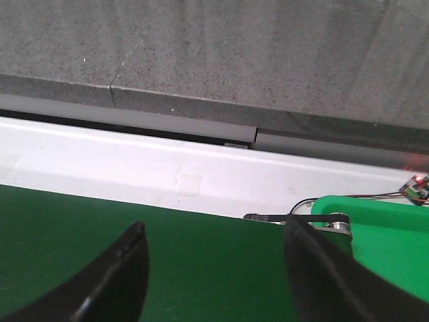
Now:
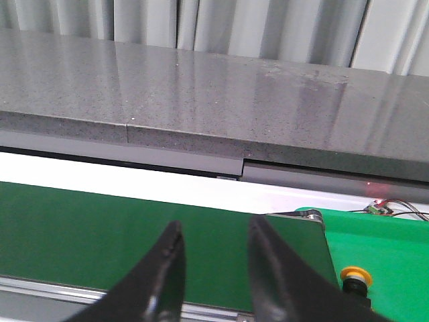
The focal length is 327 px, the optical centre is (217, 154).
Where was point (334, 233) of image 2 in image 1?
[360, 225]
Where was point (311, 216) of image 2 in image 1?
[337, 224]
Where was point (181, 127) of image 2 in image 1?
[179, 88]
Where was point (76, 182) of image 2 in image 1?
[60, 155]
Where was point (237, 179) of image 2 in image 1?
[249, 147]
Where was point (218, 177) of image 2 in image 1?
[225, 144]
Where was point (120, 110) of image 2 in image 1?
[102, 61]
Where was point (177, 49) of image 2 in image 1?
out of view
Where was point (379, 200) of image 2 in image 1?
[419, 176]
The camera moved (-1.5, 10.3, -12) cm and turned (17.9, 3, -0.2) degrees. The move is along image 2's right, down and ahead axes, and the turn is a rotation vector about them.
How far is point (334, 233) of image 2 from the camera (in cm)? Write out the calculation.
Same point in image 1: (360, 225)
Lens distortion: small
Without the rotation = (360, 225) rotated by (-17.9, -3, 0.2) degrees = (356, 341)
Shift in y = 341 - 233 = 108 px
Pixels from centre = 341 - 154 = 187 px
Depth = (focal length * move down - pixels from centre * move ahead) / shift = (327 * 10.3 - 187 * (-12)) / 108 = (3368.1 - (-2244)) / 108 = 5612.1 / 108 = 52.0 cm
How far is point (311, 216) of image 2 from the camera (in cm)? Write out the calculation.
Same point in image 1: (337, 224)
Lens distortion: small
Without the rotation = (337, 224) rotated by (-17.9, -3, 0.2) degrees = (331, 340)
Shift in y = 340 - 216 = 124 px
Pixels from centre = 340 - 154 = 186 px
Depth = (focal length * move down - pixels from centre * move ahead) / shift = (327 * 10.3 - 186 * (-12)) / 124 = (3368.1 - (-2232)) / 124 = 5600.1 / 124 = 45.2 cm
